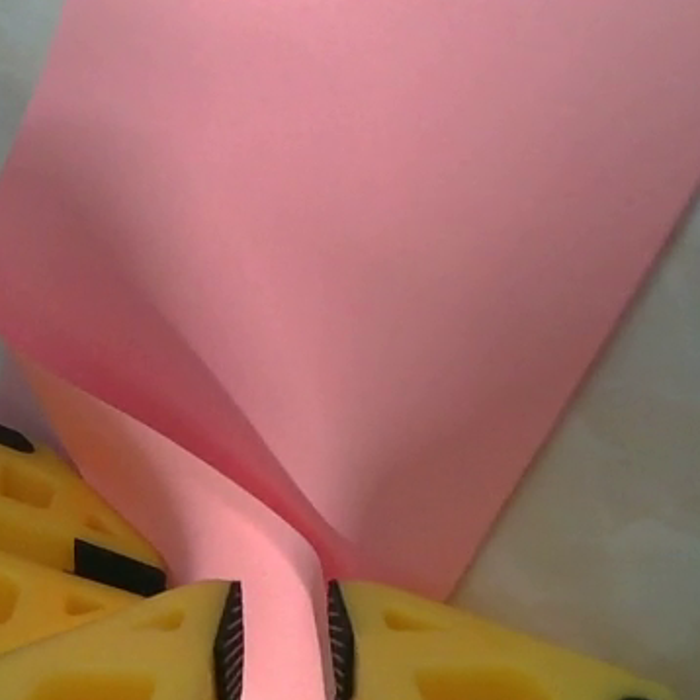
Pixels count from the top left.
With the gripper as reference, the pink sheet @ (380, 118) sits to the right.
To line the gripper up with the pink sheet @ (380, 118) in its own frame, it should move 1.1 cm to the right and 5.5 cm up.
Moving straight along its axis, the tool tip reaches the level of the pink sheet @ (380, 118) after 1 inch.
